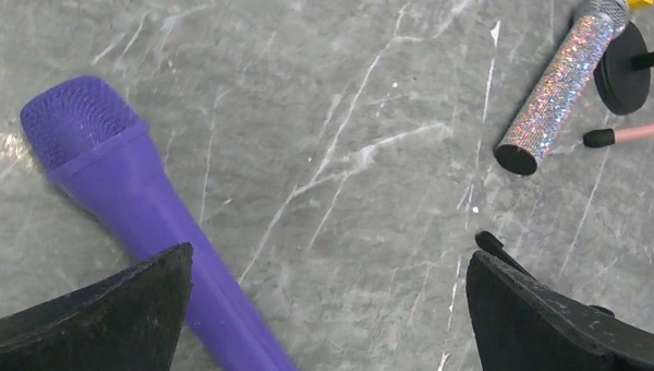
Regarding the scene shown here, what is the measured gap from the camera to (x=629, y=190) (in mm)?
541

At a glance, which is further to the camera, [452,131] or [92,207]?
[452,131]

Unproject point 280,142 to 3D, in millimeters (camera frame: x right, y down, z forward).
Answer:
(-29, -27, 303)

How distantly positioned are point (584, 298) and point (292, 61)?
1.290ft

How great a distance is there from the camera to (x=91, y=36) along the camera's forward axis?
0.25 m

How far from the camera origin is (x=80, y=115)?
20.2 centimetres

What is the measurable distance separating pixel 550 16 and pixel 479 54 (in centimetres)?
12.7

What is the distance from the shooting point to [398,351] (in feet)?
1.13

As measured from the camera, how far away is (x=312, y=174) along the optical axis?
0.31 meters

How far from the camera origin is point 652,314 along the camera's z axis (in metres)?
0.56

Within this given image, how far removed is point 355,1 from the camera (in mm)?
340

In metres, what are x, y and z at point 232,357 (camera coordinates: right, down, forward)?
(-0.050, 0.091, 0.249)

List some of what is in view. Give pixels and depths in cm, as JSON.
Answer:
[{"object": "purple mic", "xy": [138, 207], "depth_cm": 22.0}]

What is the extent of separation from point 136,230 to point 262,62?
13.3 cm

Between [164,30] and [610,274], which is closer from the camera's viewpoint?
[164,30]

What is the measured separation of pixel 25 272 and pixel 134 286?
0.15 meters

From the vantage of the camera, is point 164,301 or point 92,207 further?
point 92,207

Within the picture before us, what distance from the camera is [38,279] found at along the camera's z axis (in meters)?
0.23
